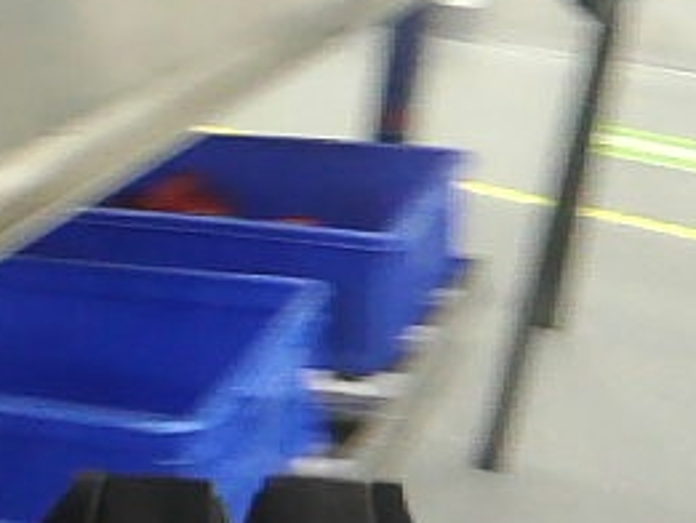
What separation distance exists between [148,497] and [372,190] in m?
1.600

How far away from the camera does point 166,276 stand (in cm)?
130.1

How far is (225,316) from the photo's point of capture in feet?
4.266

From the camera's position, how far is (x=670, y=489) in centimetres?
191.7

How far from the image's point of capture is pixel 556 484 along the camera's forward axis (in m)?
1.882

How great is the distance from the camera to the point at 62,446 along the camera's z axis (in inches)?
40.25

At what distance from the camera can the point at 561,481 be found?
1.892 m

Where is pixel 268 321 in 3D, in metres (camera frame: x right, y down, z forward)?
(-0.078, 0.058, 1.278)

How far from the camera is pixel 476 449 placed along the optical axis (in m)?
1.941

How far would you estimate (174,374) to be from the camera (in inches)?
52.44

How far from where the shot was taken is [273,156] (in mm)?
1747

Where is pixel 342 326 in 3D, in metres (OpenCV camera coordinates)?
(-0.006, 0.070, 1.409)

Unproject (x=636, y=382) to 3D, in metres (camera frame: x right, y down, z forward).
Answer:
(0.465, 0.199, 2.214)

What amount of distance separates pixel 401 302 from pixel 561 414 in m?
0.691

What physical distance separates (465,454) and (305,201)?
0.463m
